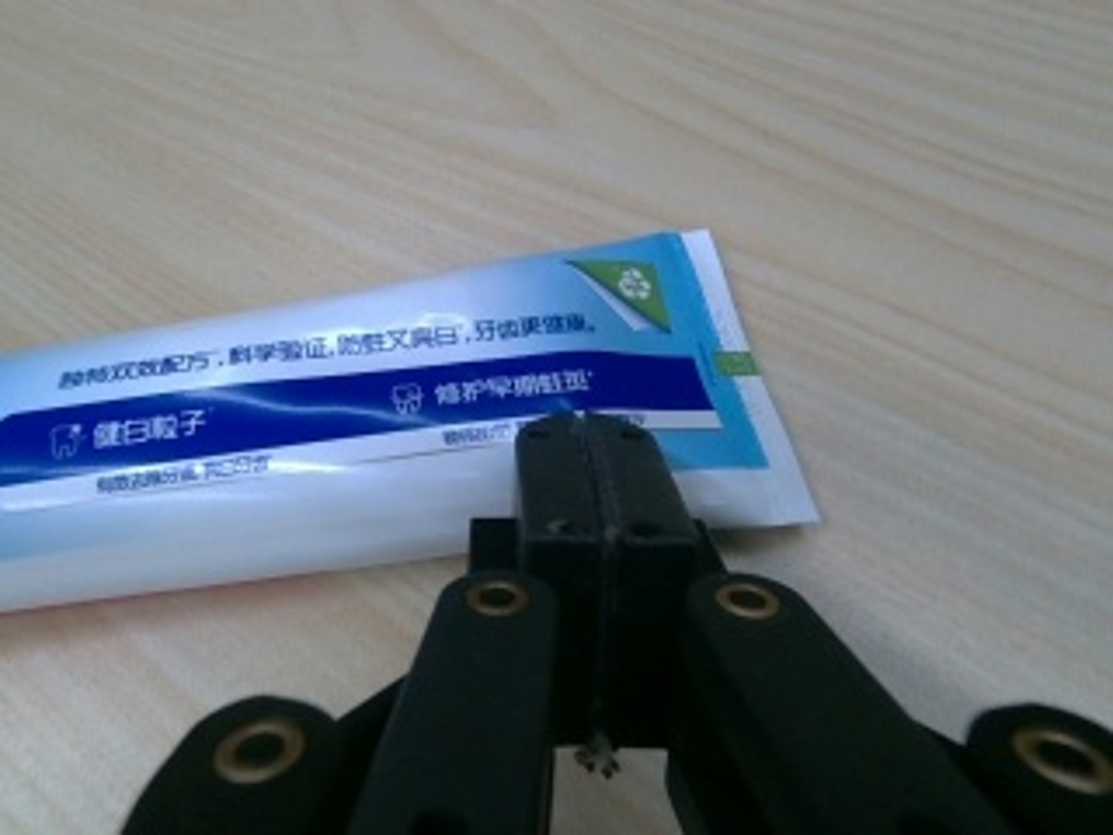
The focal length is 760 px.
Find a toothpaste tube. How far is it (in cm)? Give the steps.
Position in the image: (273, 443)
Opposite edges: (261, 313), (291, 572)
Size in the image = sqrt((291 - 261)^2 + (572 - 313)^2) = 261 px
Actual size: about 4.2 cm
Depth = focal length * actual size / size in the image = 760 * 4.2 / 261 = 12.2 cm
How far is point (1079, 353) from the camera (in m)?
0.132
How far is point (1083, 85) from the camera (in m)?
0.160
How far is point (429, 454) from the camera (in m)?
0.113
